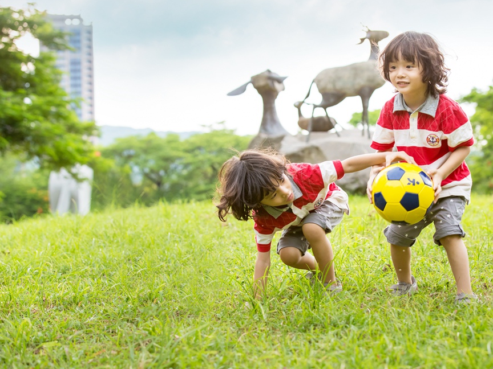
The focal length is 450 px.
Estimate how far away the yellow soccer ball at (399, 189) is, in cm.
200.8
